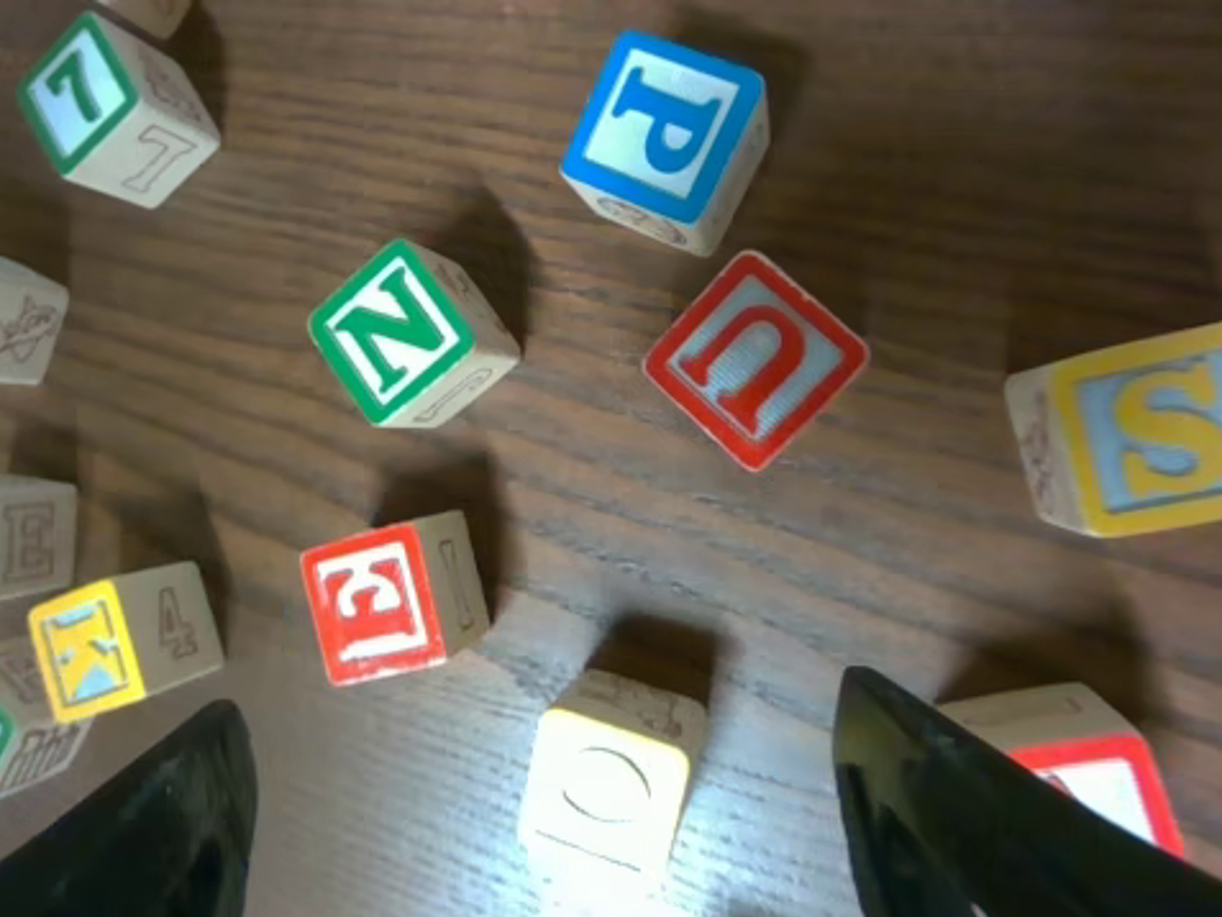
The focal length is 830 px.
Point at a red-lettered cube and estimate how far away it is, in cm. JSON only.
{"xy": [393, 585], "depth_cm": 17.5}
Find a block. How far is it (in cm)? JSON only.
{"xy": [1151, 421], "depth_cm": 13.1}
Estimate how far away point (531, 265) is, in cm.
19.6
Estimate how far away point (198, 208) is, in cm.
22.6
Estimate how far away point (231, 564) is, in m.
0.224
